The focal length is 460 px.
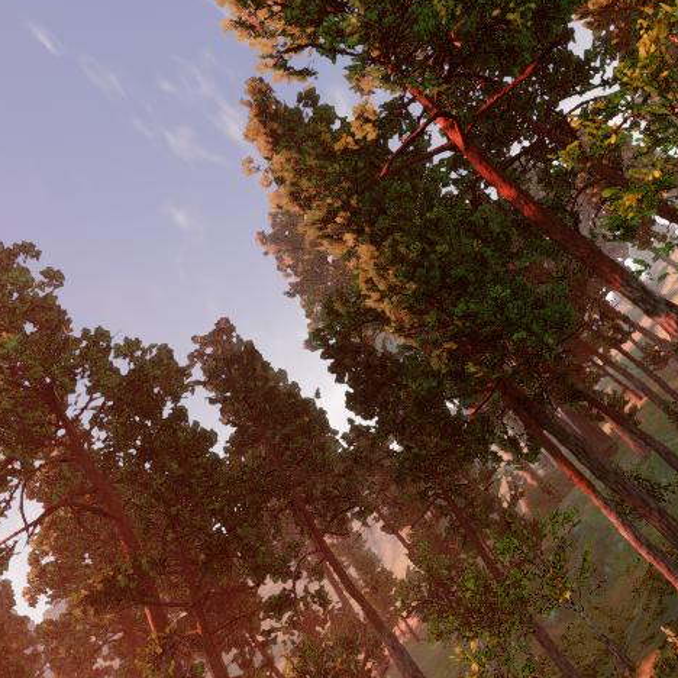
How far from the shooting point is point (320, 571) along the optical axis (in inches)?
1149

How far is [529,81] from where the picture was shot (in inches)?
1060

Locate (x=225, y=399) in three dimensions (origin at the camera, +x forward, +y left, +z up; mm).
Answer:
(35264, 8365, -4440)

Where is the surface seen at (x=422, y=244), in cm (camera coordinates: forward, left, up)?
(1958, -362, 408)

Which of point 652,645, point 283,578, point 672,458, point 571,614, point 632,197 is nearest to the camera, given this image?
point 632,197

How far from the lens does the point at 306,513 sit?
105ft

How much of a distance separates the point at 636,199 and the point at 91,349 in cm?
3385

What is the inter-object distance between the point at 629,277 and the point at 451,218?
935 cm

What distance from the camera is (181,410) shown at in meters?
34.0

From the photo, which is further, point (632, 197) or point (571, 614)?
point (571, 614)

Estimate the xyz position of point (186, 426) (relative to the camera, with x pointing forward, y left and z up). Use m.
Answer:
(35.70, 11.35, -6.53)

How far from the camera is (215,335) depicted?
193 feet

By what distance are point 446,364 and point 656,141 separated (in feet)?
39.2

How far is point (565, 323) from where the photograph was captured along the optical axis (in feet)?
66.2

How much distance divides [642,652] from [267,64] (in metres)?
32.1

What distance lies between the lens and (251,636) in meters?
39.5

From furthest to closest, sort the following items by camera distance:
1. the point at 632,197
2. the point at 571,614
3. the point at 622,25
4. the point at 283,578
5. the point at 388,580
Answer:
the point at 388,580
the point at 622,25
the point at 571,614
the point at 283,578
the point at 632,197

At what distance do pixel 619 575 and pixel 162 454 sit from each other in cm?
3232

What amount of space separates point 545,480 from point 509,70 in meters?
47.8

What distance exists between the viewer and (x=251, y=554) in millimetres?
29873

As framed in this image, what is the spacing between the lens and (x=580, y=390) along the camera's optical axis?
24.0m

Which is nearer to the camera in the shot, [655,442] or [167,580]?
[655,442]

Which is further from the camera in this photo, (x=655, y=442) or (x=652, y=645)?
(x=655, y=442)
